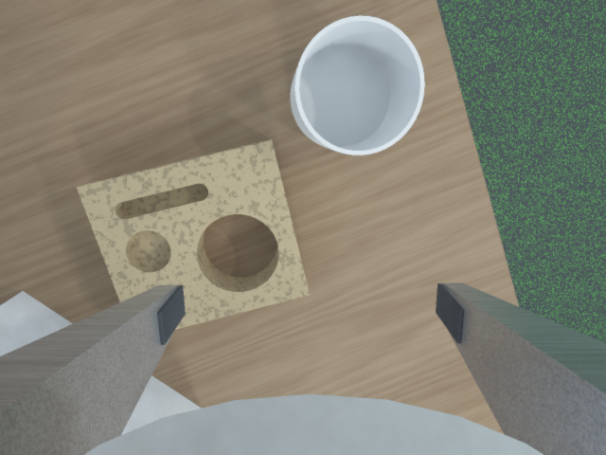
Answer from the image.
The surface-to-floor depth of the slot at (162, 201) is 0.4 in.
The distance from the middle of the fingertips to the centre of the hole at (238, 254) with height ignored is 1.3 in.
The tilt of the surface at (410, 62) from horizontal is 89 degrees.
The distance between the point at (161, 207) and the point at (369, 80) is 5.4 in.
